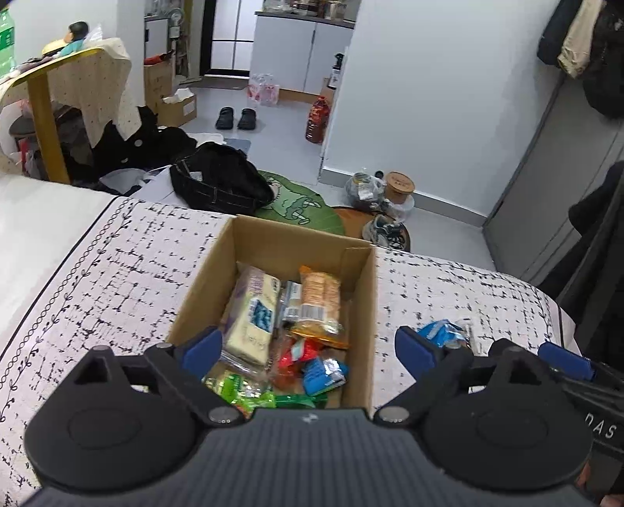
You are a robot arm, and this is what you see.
Input: depth check: moving the black bag at pixel x=222, y=179 to the open cardboard box at pixel x=194, y=296, does it go closer to the camera or farther from it?
Output: closer
Input: The loose blue snack packet at pixel x=445, y=332 is the target. Which way does the black bag at pixel x=222, y=179 have to move in the image to reach it, right or left?
Output: right
Input: Seen from the camera, does the patterned bed cover at pixel x=97, y=281 appear farther or closer than the black bag at pixel x=222, y=179?
Output: closer
Input: Does the small blue packet at pixel x=323, y=374 span more than 2 cm in width? Yes or no?
Output: yes
Input: Seen from the wrist camera, is moving the open cardboard box at pixel x=194, y=296 toward the patterned bed cover at pixel x=97, y=281 a move to the right or to the left?
Output: left
Input: If the loose blue snack packet at pixel x=445, y=332 were picked up and set down at the small blue packet at pixel x=323, y=374, which way would it have moved across the image: left or right?
Output: left
Input: which direction does the pale cracker pack at pixel x=254, y=316 need to be dragged to reach the loose blue snack packet at pixel x=445, y=332, right or left?
Output: right
Input: Judging by the image, which way, down or up, should the open cardboard box at pixel x=194, y=296 go to reach the black bag at pixel x=222, y=179?
Output: up
